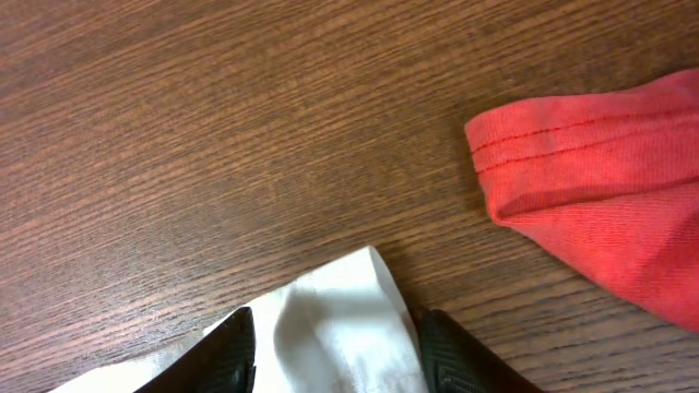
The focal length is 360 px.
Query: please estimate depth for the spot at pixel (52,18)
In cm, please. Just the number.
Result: 15.5
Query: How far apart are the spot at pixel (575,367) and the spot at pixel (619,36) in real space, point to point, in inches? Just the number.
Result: 3.8
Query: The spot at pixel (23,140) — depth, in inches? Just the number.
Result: 5.7
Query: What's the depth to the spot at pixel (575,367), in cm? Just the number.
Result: 9.2
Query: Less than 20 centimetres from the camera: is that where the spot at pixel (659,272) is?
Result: Yes
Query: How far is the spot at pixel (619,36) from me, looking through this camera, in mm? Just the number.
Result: 104
